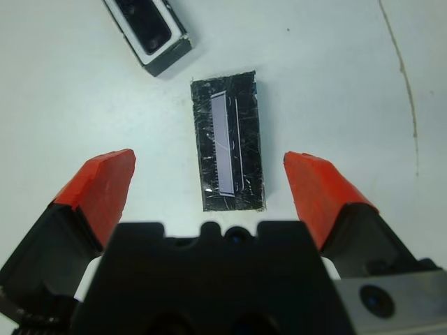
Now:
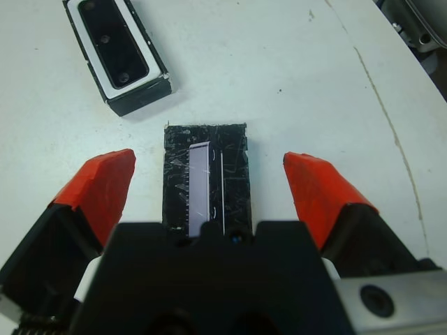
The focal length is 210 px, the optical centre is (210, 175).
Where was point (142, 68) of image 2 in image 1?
[166, 32]
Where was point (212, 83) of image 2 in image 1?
[226, 33]
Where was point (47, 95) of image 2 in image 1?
[97, 66]
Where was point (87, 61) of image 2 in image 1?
[122, 34]
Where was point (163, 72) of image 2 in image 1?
[183, 34]
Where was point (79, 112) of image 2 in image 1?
[124, 78]
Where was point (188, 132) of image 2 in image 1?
[209, 84]
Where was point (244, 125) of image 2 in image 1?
[253, 72]
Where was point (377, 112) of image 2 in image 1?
[382, 39]
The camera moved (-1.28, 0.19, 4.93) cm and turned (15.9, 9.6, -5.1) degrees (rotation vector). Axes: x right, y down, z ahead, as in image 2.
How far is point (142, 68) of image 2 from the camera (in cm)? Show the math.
Same point in image 1: (166, 32)
Lens distortion: small
Corrected for the turn = (166, 32) rotated by (-15.9, -9.6, 5.1) degrees = (146, 97)
Disparity in y = 97 - 68 = 29 px
Pixels from centre = 97 - 175 = -78 px
Depth = (focal length * move down - pixels from centre * move ahead) / disparity = (210 * 0.19 - (-78) * 4.93) / 29 = (39.9 - (-384.54)) / 29 = 424.44 / 29 = 14.6 cm
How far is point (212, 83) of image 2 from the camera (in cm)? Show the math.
Same point in image 1: (226, 33)
Lens distortion: small
Corrected for the turn = (226, 33) rotated by (-15.9, -9.6, 5.1) degrees = (199, 107)
Disparity in y = 107 - 83 = 24 px
Pixels from centre = 107 - 175 = -68 px
Depth = (focal length * move down - pixels from centre * move ahead) / disparity = (210 * 0.19 - (-68) * 4.93) / 24 = (39.9 - (-335.24)) / 24 = 375.14 / 24 = 15.6 cm
